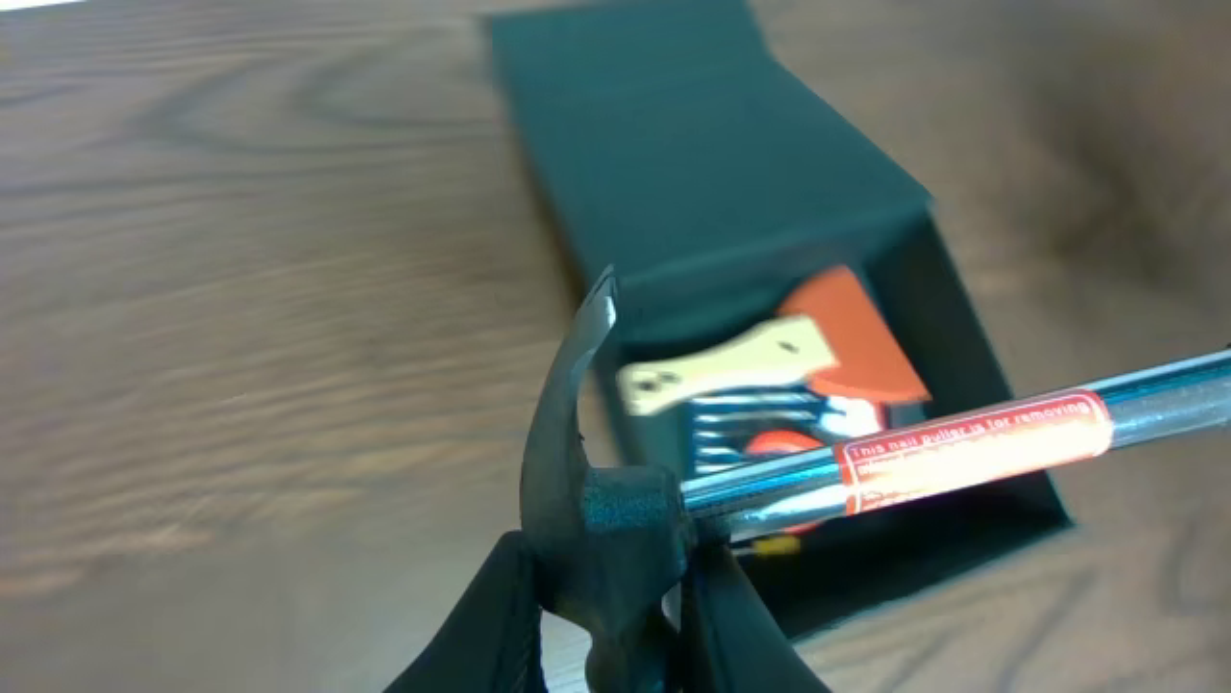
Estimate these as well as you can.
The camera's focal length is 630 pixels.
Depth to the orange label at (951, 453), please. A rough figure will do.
9 cm

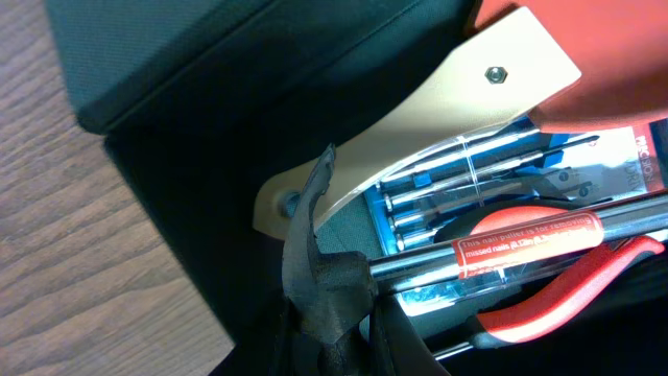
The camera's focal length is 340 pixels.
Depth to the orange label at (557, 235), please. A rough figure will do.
9 cm

